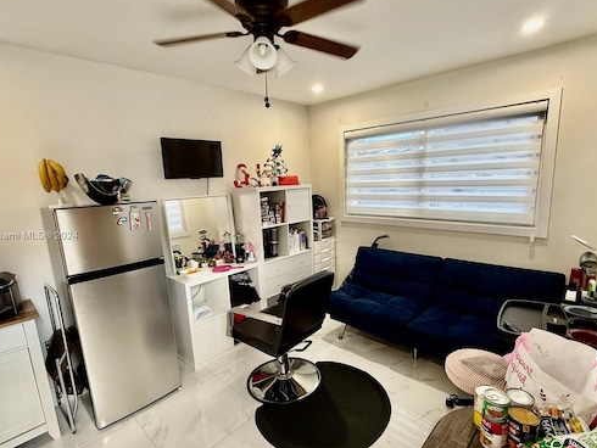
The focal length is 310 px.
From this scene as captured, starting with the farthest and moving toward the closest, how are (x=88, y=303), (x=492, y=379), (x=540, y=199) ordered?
(x=540, y=199) → (x=88, y=303) → (x=492, y=379)

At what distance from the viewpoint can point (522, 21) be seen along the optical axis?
191cm

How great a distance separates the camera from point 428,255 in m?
3.14

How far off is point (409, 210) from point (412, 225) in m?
0.17

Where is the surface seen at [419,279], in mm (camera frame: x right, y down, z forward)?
(1184, 546, 2944)

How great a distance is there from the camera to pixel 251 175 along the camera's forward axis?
347cm

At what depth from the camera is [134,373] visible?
2241 mm

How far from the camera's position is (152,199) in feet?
9.15

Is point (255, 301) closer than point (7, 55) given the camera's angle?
No

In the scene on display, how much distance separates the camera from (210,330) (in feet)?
9.11

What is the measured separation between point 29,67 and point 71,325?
1811 mm

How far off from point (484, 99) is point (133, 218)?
2.94 metres

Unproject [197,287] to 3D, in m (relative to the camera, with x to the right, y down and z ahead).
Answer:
(-0.90, 0.59, 2.83)

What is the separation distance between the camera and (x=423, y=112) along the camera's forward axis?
2991mm

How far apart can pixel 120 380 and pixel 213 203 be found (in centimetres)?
169

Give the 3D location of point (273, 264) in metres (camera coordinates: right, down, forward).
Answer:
(-0.26, 0.45, 3.32)

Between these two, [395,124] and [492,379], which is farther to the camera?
[395,124]

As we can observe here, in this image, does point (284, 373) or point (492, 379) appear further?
point (284, 373)

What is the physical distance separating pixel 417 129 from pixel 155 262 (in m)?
2.67

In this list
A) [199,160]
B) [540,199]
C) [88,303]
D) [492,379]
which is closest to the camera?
[492,379]

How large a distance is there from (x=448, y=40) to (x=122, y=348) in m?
3.13

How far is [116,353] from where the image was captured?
2168mm

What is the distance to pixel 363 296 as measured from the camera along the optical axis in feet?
10.0
